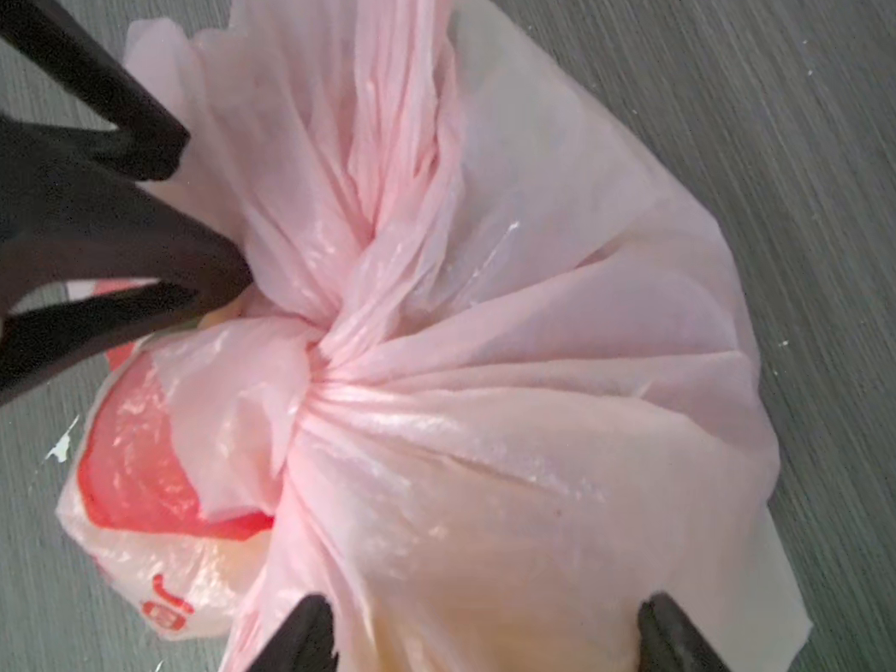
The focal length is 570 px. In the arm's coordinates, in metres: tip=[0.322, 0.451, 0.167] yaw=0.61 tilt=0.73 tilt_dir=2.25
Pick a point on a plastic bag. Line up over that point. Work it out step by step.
Plastic bag: at (465, 436)
Going straight down, the gripper lands at: (504, 523)
Gap right in the image ≈ -0.004 m
Gap up in the image ≈ 0.029 m
Image right, in the arm's axes = (cos(yaw), sin(yaw)) = (cos(0.61), sin(0.61)) = (0.820, 0.573)
Image up, in the arm's axes = (-sin(yaw), cos(yaw)) = (-0.573, 0.820)
Move = gap right * image right + gap up * image up = -0.004 * (0.820, 0.573) + 0.029 * (-0.573, 0.820) = (-0.020, 0.021) m
Goal = tip + move = (0.322, 0.451) + (-0.020, 0.021) = (0.302, 0.472) m
Distance to move = sqrt((-0.020)^2 + 0.021^2) = 0.029 m
Lined up before the move (within 0.02 m)? 0.029 >= 0.02, so no
